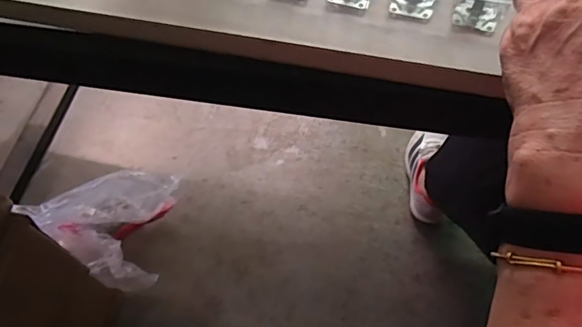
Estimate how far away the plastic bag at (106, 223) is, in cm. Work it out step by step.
Edges: (13, 207), (172, 207)
Physical span ≈ 35.5 cm
Apparent span = 172 − 13 = 159 px
Focal length ≈ 480 px
Depth = focal length × physical span ÷ apparent span = 480 × 35.5 ÷ 159 = 107.2 cm
